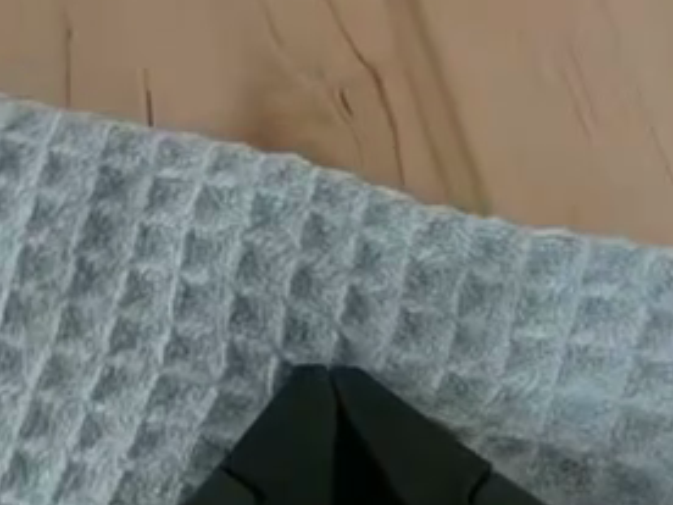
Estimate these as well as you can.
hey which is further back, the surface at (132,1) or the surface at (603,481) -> The surface at (132,1).
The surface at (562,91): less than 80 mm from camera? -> No.
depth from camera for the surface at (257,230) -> Approximately 113 mm.
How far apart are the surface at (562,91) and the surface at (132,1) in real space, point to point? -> Approximately 70 mm.
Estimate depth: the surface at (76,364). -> Approximately 108 mm.
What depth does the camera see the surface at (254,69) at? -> Approximately 124 mm.
